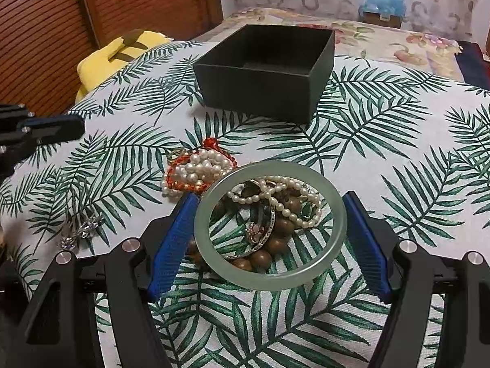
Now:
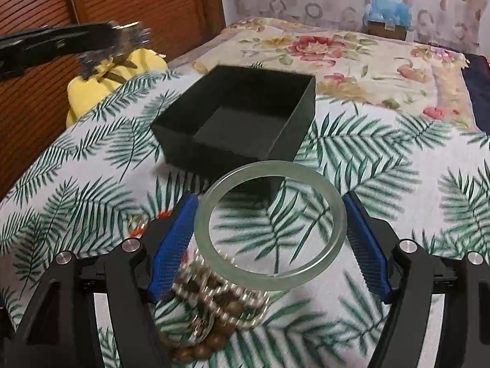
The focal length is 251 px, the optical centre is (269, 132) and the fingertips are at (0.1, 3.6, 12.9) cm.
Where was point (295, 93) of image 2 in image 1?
[317, 47]
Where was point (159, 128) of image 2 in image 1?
[203, 65]
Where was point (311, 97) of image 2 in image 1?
[330, 52]
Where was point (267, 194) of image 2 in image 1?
[305, 117]
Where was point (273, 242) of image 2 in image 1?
[315, 155]
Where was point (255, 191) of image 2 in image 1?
[293, 117]
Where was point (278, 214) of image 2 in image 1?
[316, 135]
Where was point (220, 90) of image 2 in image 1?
[246, 48]
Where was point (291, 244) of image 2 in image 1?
[331, 156]
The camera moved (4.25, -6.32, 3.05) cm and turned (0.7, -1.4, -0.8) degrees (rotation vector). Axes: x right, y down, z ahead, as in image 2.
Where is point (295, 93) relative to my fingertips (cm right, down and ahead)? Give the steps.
Same point in image 1: (317, 47)
Lens distortion: too large to triangulate
Depth ≈ 27.7 cm
Right of the camera = (x - centre x) * depth / focal length = (295 - 269) * 27.7 / 251 = 2.9 cm
Down from the camera = (y - centre y) * depth / focal length = (93 - 132) * 27.7 / 251 = -4.3 cm
Offset = (right, down, depth) - fingertips = (2.9, -4.3, 27.7) - (0.1, 3.6, 12.9) = (2.8, -7.9, 14.8) cm
Is that point where the fingertips would close? no
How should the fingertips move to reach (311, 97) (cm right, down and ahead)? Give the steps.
Same point in image 1: (330, 52)
Lens distortion: too large to triangulate
Depth ≈ 25.8 cm
Right of the camera = (x - centre x) * depth / focal length = (311 - 269) * 25.8 / 251 = 4.3 cm
Down from the camera = (y - centre y) * depth / focal length = (97 - 132) * 25.8 / 251 = -3.6 cm
Offset = (right, down, depth) - fingertips = (4.3, -3.6, 25.8) - (0.1, 3.6, 12.9) = (4.2, -7.2, 12.9) cm
Is that point where the fingertips would close? no
